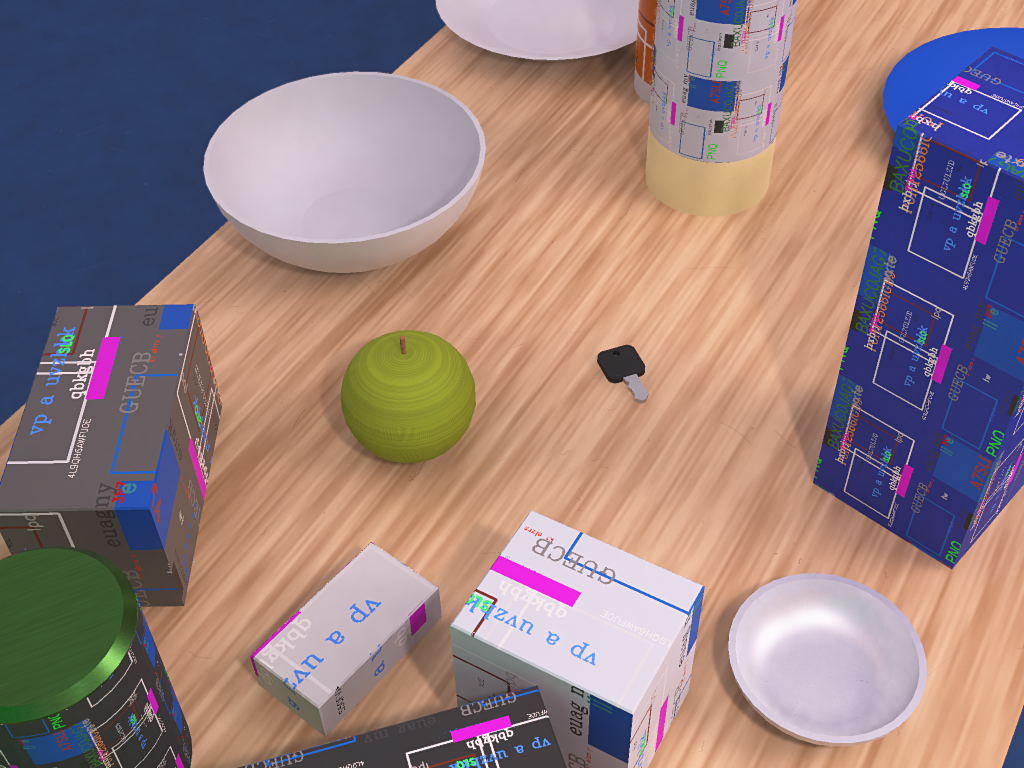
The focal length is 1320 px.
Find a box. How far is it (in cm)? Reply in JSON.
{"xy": [581, 641], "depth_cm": 49.3}
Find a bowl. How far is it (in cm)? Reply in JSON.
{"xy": [346, 169], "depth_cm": 81.2}
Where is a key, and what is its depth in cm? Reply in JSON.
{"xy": [624, 369], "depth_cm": 69.6}
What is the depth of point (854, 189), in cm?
80.2
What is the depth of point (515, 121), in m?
0.856
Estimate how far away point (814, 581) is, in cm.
58.2
